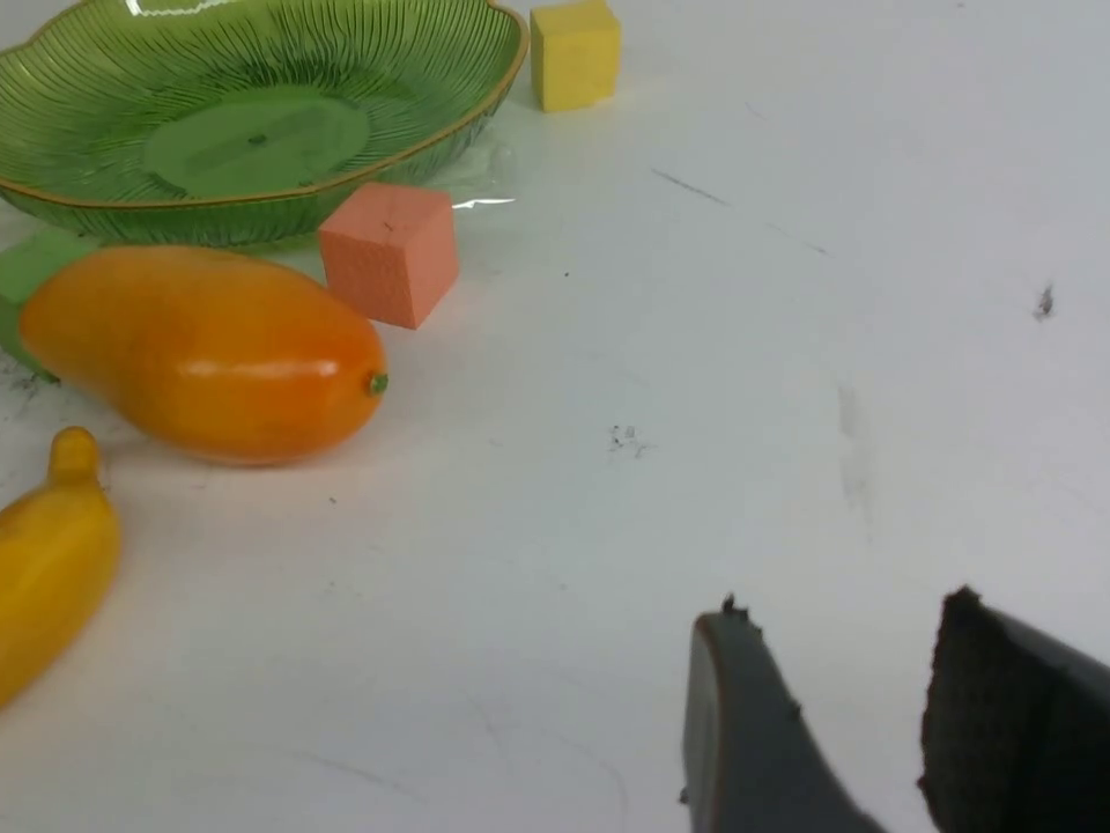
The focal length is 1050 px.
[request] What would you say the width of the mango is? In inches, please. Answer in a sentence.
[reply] In reality, the mango is 2.4 inches wide.
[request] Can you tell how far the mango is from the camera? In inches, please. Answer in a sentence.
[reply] As far as I can tell, the mango is 11.3 inches from the camera.
